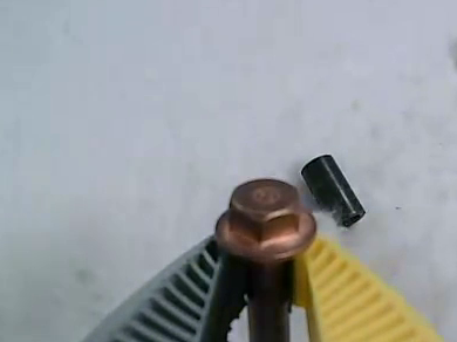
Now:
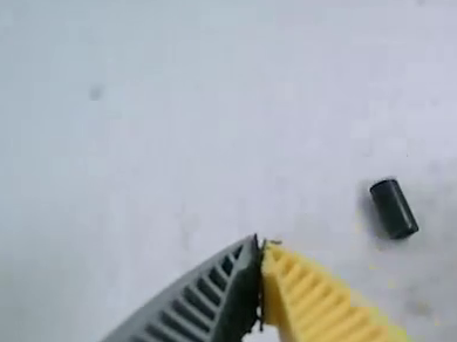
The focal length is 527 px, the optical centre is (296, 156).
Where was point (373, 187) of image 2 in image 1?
[304, 169]
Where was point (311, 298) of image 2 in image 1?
on the gripper
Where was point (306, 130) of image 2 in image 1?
[217, 109]
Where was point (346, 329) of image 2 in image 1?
on the gripper
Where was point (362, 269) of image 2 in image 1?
hidden
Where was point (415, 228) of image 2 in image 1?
[360, 213]
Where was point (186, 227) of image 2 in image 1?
[85, 256]
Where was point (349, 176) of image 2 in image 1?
[276, 157]
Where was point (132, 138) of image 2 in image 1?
[4, 154]
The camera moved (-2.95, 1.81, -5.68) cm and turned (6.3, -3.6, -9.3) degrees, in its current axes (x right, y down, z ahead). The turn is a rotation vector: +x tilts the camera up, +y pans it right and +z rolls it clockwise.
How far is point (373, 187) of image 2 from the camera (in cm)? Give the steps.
In image 1: (304, 169)
Lens distortion: small
Without the rotation = (304, 169) rotated by (-6.3, 3.6, 9.3) degrees = (330, 231)
Disparity in y = 231 - 187 = 44 px
Pixels from centre = 231 - 156 = 75 px
Depth = (focal length * move down - pixels from centre * move ahead) / disparity = (527 * 1.81 - 75 * (-5.68)) / 44 = (953.87 - (-426)) / 44 = 1379.87 / 44 = 31.4 cm
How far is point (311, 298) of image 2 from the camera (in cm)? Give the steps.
In image 1: it moves with the camera, so can't triangulate
Estimated depth: about 10.7 cm
